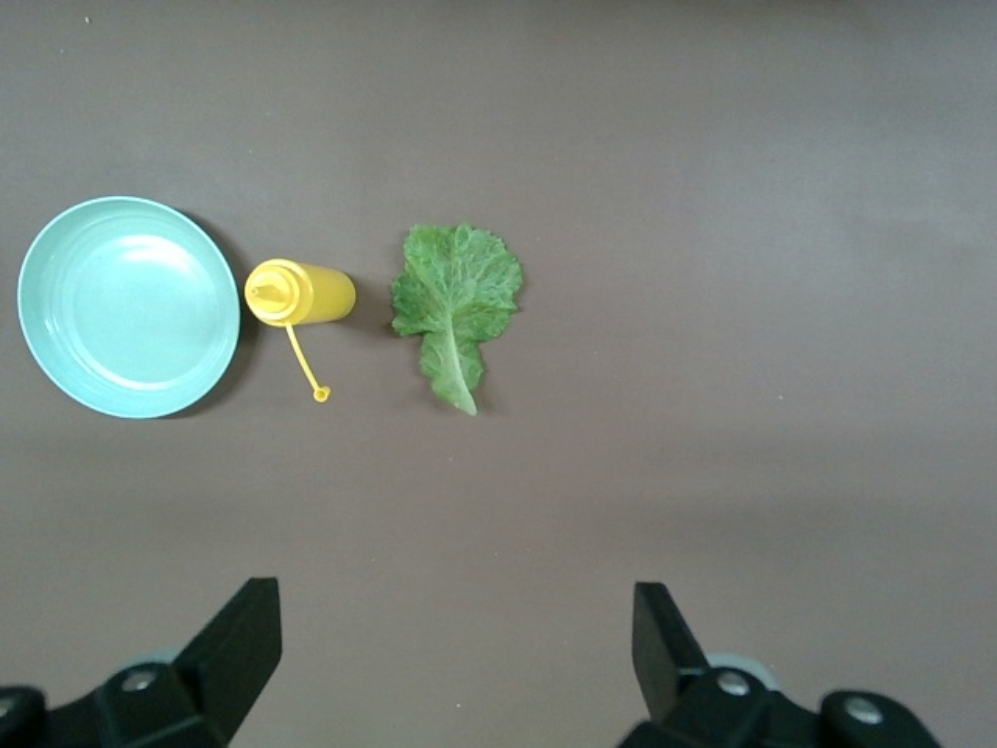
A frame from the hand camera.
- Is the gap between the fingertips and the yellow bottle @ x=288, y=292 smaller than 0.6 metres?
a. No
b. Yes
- b
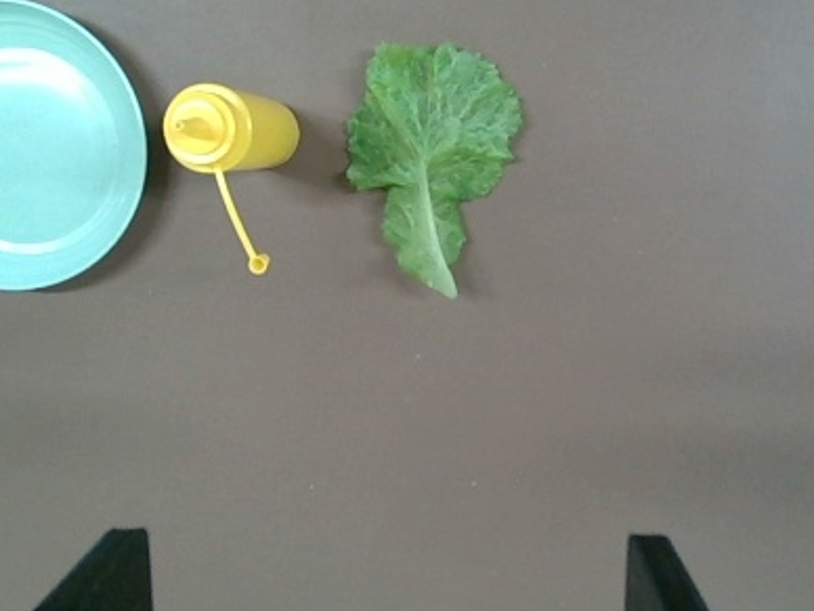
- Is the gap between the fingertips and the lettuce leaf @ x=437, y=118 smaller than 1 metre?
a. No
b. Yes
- b
